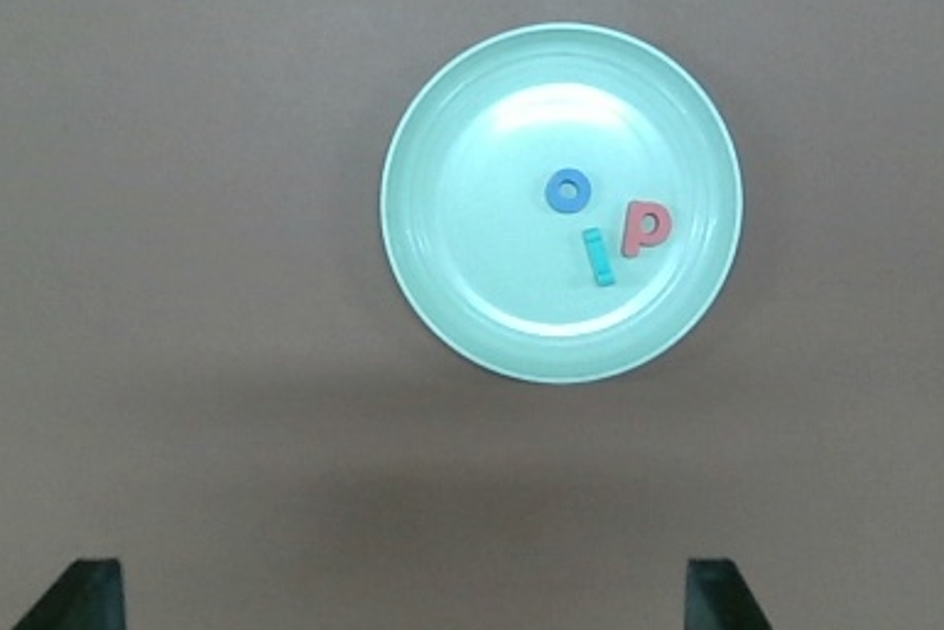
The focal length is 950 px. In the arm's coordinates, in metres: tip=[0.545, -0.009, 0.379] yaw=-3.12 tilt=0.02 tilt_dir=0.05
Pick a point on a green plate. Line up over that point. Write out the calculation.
Green plate: at (486, 111)
Spot straight below the gripper: (467, 270)
Error right in the image: about 0.012 m
Error up in the image: about 0.089 m
Image right, in the arm's axes = (cos(yaw), sin(yaw)) = (cos(-3.12), sin(-3.12)) = (-1.000, -0.022)
Image up, in the arm's axes = (-sin(yaw), cos(yaw)) = (0.022, -1.000)
Move = error right * image right + error up * image up = 0.012 * (-1.000, -0.022) + 0.089 * (0.022, -1.000) = (-0.010, -0.089) m
New position = tip + move = (0.545, -0.009) + (-0.010, -0.089) = (0.535, -0.098) m
Length of the move = sqrt((-0.010)^2 + (-0.089)^2) = 0.090 m
Lined up already (within 0.02 m)? 0.090 >= 0.02, so no
